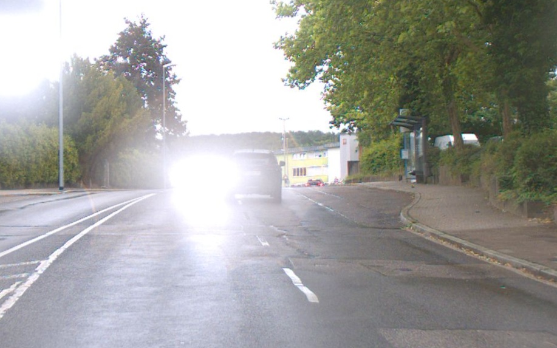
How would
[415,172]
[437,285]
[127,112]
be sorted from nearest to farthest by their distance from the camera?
[437,285] → [415,172] → [127,112]

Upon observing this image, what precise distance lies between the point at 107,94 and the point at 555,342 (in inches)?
2242

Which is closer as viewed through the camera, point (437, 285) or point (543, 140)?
point (437, 285)

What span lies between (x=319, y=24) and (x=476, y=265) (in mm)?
22288

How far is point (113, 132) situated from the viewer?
2410 inches

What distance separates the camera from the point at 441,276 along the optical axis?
41.5 ft

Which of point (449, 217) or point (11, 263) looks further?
point (449, 217)

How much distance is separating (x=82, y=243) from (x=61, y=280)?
496 cm

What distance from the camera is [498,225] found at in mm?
19054

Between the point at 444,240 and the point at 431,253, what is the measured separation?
2154 mm

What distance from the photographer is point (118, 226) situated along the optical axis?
781 inches

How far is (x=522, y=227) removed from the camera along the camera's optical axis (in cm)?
1836

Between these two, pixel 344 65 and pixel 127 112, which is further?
pixel 127 112

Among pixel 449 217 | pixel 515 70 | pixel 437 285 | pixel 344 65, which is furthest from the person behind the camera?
pixel 344 65

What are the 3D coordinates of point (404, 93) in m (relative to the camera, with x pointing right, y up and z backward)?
(6.43, 3.97, -51.28)

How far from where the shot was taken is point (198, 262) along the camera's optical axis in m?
13.5

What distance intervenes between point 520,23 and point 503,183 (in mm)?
4024

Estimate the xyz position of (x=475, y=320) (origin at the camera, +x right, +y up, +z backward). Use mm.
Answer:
(1795, -1277, -9305)

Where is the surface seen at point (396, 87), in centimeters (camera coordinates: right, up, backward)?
(640, 455, -5447)

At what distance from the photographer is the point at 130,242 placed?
16368 millimetres

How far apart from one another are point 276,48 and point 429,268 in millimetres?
27283

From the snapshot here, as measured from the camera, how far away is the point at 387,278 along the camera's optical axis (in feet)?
40.9

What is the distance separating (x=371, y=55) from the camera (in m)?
42.4
